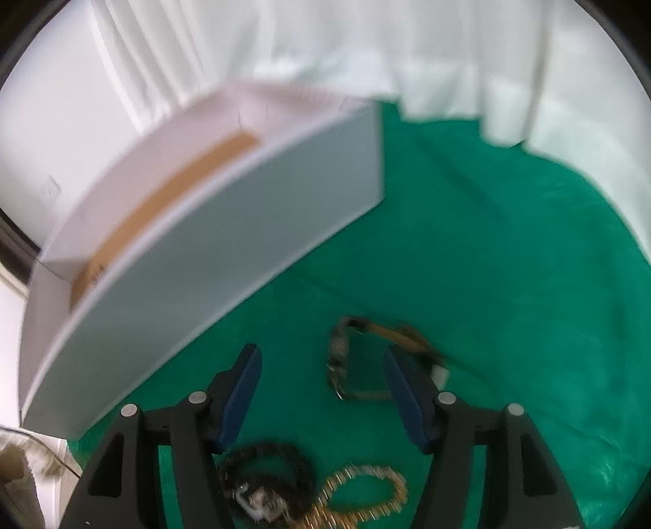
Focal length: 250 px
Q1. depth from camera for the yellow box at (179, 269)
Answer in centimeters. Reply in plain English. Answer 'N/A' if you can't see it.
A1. N/A

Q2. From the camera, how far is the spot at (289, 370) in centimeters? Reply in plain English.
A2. Close to 15.7 centimetres.

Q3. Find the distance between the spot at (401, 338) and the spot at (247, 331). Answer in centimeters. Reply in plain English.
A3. 10.8 centimetres or so.

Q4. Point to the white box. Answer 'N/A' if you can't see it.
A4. (227, 228)

